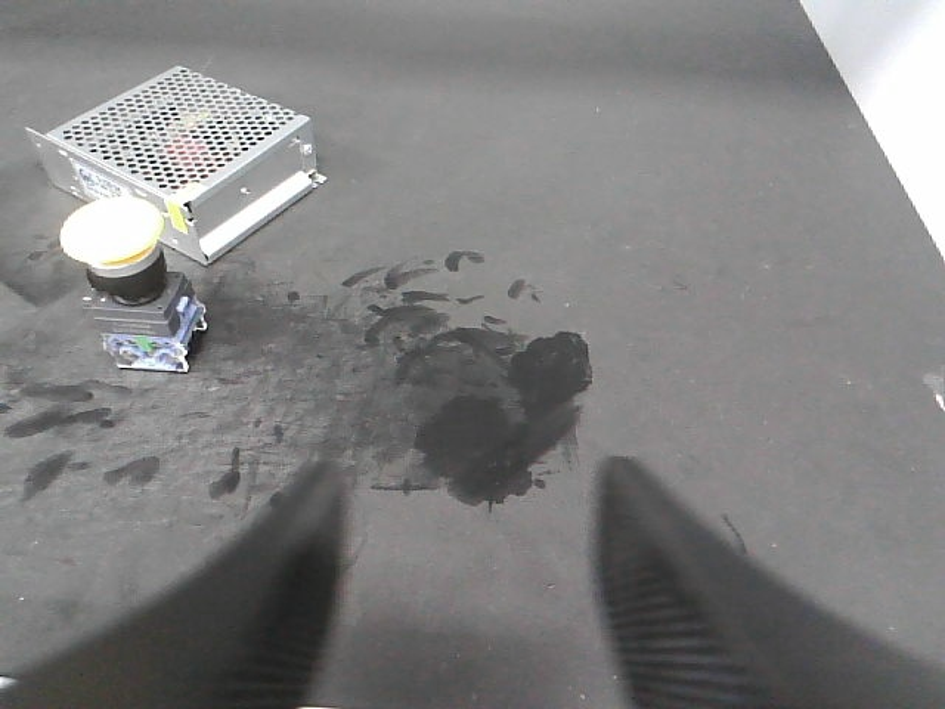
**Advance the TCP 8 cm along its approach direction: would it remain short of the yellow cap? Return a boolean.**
True

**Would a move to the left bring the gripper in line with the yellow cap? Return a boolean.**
True

